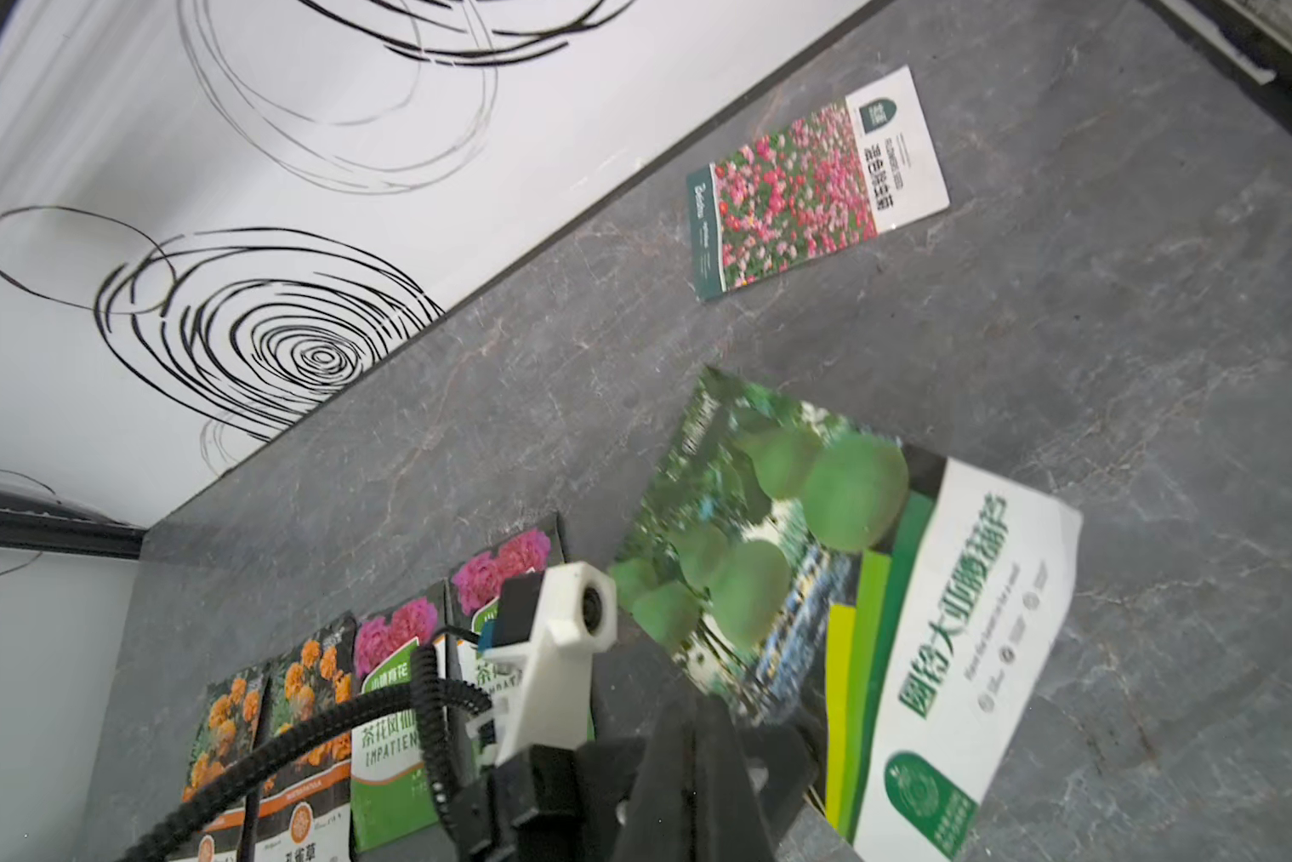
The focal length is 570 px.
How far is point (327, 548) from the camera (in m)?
0.54
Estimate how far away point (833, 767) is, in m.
0.19
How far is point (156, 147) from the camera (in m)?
0.42
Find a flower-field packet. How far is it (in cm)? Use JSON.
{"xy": [837, 179], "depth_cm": 39.0}
